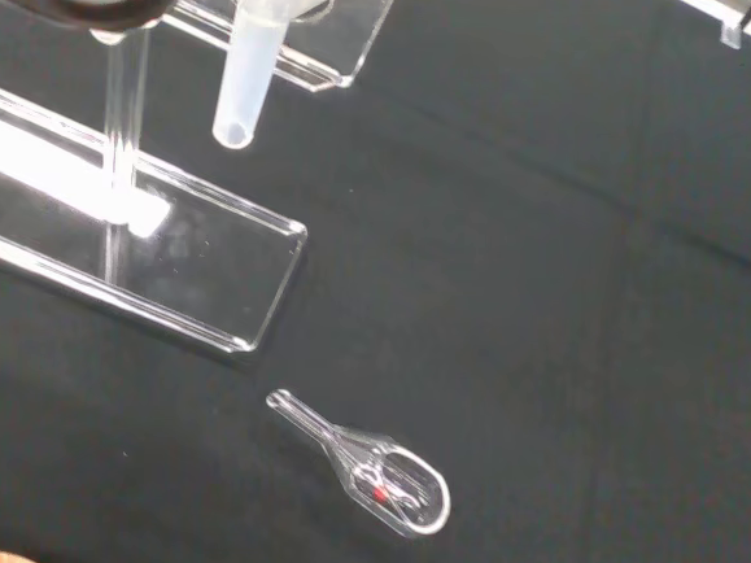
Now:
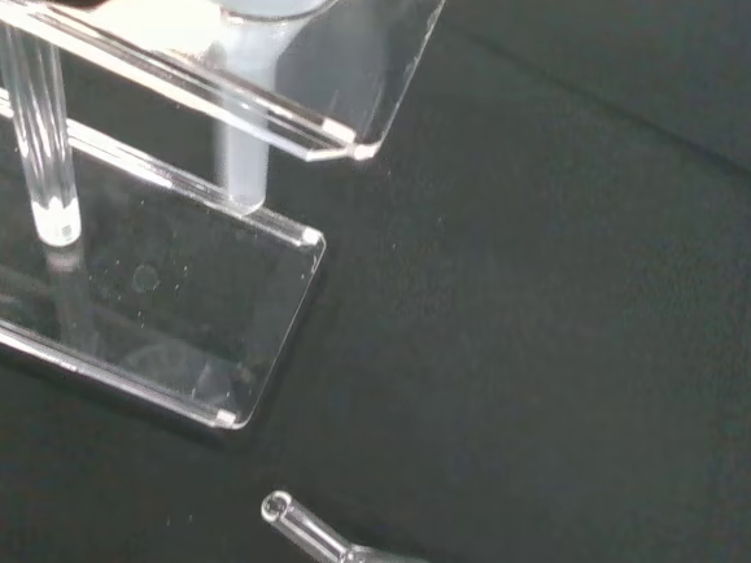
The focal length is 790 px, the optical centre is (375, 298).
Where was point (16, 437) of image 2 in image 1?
[89, 348]
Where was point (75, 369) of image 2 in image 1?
[128, 308]
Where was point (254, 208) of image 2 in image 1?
[254, 206]
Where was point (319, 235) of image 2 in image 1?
[302, 226]
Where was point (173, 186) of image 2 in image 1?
[195, 190]
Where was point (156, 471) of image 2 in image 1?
[189, 375]
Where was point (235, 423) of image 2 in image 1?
[245, 346]
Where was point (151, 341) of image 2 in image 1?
[183, 291]
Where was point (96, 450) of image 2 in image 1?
[146, 359]
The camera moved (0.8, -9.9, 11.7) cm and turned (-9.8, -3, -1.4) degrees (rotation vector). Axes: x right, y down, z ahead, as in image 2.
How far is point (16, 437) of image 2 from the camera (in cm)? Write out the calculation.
Same point in image 1: (89, 348)
Lens distortion: small
Corrected for the turn = (89, 348) rotated by (9.8, 3, 1.4) degrees = (134, 206)
Disparity in y = 206 - 437 = -231 px
Pixels from centre = 206 - 298 = -92 px
Depth = (focal length * move down - pixels from centre * move ahead) / disparity = (790 * (-9.9) - (-92) * 11.7) / (-231) = (-7821 - (-1076.4)) / (-231) = -6744.6 / (-231) = 29.2 cm
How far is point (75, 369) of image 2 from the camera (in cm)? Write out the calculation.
Same point in image 1: (128, 308)
Lens distortion: small
Corrected for the turn = (128, 308) rotated by (9.8, 3, 1.4) degrees = (171, 167)
Disparity in y = 167 - 369 = -202 px
Pixels from centre = 167 - 298 = -131 px
Depth = (focal length * move down - pixels from centre * move ahead) / disparity = (790 * (-9.9) - (-131) * 11.7) / (-202) = (-7821 - (-1532.7)) / (-202) = -6288.3 / (-202) = 31.1 cm
